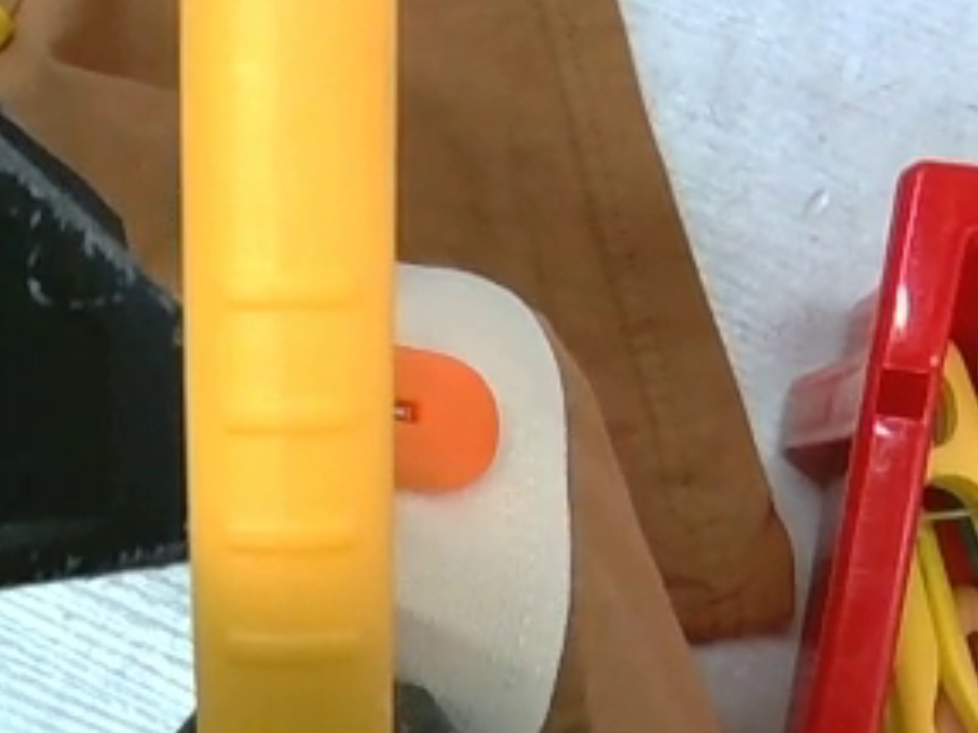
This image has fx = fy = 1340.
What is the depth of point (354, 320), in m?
0.07
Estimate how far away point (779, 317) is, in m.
0.28
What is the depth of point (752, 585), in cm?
26.5
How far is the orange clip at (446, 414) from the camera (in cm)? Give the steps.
Real size ≈ 1.4 cm
Opposite edges: (446, 354), (446, 490)
Apparent size = 490 − 354 = 136 px
Depth = focal length × real size ÷ apparent size = 1340 × 1.4 ÷ 136 = 13.8 cm
